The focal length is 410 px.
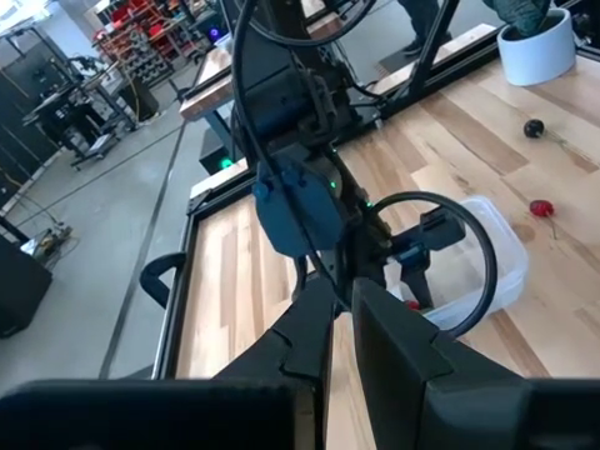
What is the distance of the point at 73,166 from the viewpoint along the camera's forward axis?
574.0 cm

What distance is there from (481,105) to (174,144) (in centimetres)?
445.5

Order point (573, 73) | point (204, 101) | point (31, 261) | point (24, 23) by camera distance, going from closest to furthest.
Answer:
1. point (573, 73)
2. point (204, 101)
3. point (31, 261)
4. point (24, 23)

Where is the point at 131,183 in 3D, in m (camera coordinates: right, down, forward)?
(-1.812, -0.451, 4.422)

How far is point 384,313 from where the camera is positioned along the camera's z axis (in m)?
0.083

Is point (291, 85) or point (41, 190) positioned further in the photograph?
point (41, 190)

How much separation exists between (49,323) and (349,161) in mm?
3099

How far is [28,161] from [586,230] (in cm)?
600.4

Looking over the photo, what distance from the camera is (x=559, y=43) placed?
57.3 centimetres

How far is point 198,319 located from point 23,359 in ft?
9.487

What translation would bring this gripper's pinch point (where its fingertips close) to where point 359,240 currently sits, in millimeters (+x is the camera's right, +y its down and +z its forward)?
(33, -8, 208)

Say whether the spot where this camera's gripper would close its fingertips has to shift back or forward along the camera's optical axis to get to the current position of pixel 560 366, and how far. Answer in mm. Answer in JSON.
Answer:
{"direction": "forward", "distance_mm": 213}

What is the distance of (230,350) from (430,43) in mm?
603

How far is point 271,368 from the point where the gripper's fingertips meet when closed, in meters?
0.052

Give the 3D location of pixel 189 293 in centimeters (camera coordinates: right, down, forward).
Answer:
(-18.5, 11.4, 68.4)

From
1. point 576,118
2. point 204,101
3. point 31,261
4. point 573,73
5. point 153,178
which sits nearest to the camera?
point 576,118

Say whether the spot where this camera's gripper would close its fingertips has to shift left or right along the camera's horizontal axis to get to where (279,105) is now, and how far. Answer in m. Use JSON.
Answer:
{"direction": "left", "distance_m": 0.028}

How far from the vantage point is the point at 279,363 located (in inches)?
2.43

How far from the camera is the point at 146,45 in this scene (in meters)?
5.466

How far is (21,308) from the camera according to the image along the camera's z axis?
10.332ft

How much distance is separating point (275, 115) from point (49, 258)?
171.46 inches

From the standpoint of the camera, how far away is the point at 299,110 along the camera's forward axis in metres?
0.299

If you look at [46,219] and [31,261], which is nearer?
[31,261]

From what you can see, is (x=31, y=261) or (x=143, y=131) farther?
(x=143, y=131)

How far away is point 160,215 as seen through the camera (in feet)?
11.280

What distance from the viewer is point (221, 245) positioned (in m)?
0.740

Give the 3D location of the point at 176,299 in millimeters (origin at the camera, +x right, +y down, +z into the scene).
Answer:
(-200, 121, 663)
